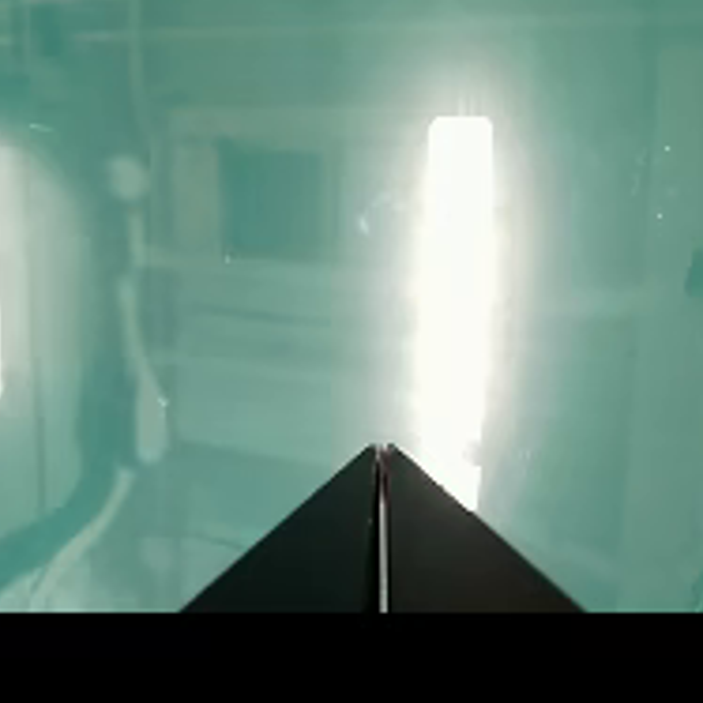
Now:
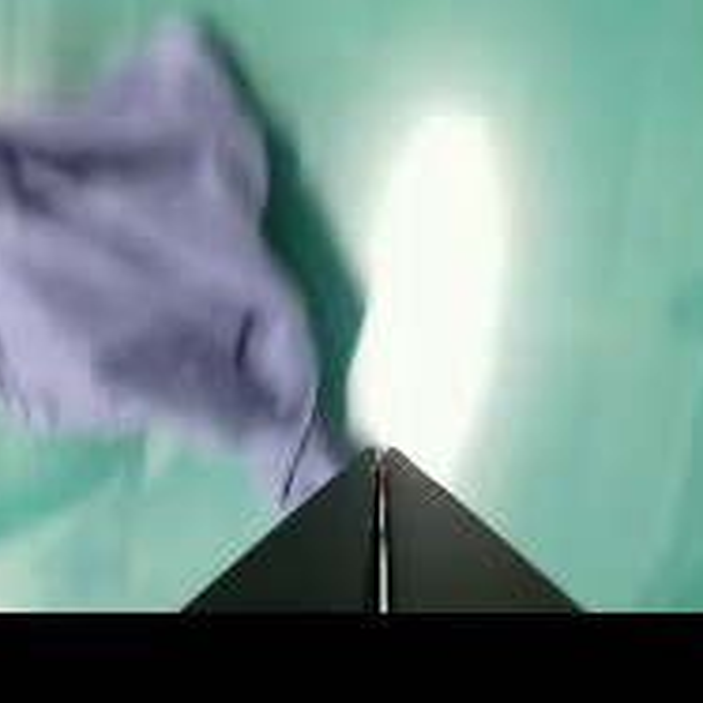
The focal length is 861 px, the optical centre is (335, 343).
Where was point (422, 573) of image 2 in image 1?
on the gripper
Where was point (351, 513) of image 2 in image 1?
on the gripper
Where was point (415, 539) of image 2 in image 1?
on the gripper
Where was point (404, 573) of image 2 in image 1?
on the gripper
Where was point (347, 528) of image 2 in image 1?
on the gripper
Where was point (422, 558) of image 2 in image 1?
on the gripper
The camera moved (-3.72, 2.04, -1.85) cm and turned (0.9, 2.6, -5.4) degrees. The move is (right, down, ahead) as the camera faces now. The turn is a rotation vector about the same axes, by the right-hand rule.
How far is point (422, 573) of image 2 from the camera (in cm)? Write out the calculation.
Same point in image 1: it moves with the camera, so can't triangulate
Depth ≈ 11.4 cm
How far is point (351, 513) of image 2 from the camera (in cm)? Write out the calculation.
Same point in image 1: it moves with the camera, so can't triangulate
Depth ≈ 13.4 cm
